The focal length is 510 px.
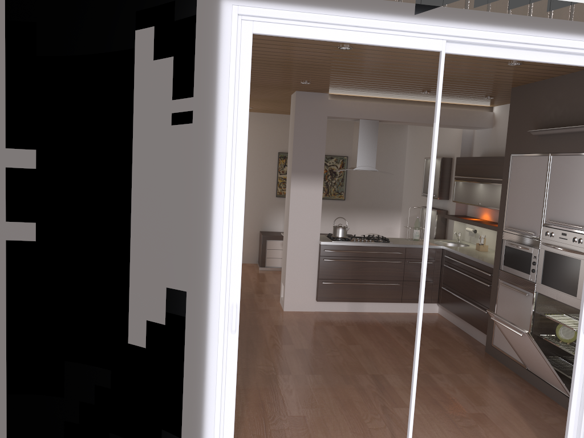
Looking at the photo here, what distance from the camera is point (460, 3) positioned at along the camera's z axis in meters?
2.69

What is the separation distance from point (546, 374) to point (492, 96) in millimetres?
3015

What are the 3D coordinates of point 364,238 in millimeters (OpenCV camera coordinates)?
(955, 259, 6646)

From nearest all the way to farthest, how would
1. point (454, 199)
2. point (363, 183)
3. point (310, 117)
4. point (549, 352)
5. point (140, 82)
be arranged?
point (140, 82), point (549, 352), point (310, 117), point (454, 199), point (363, 183)

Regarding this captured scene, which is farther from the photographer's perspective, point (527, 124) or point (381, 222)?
point (381, 222)

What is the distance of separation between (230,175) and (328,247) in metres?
3.73

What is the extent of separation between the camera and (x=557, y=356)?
4604mm

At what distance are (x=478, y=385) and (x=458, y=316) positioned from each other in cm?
161

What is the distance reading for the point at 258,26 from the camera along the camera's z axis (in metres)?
2.58

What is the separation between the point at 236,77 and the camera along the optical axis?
2589 millimetres

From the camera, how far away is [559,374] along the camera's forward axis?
447 centimetres

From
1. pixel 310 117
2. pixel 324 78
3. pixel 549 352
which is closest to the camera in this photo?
pixel 549 352

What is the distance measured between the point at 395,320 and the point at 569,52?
3994 mm

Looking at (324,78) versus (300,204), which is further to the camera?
(300,204)

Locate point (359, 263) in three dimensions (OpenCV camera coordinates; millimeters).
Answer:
(843, 559, 6310)

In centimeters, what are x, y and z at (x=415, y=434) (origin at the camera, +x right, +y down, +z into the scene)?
(86, 151, 353)

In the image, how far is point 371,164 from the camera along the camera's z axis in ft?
20.8

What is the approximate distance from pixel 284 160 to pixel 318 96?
303cm

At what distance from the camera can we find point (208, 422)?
2754mm

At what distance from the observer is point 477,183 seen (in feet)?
20.2

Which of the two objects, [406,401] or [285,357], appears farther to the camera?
[285,357]

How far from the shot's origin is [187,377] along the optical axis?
2710 millimetres

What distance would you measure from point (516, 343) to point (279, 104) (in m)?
4.67
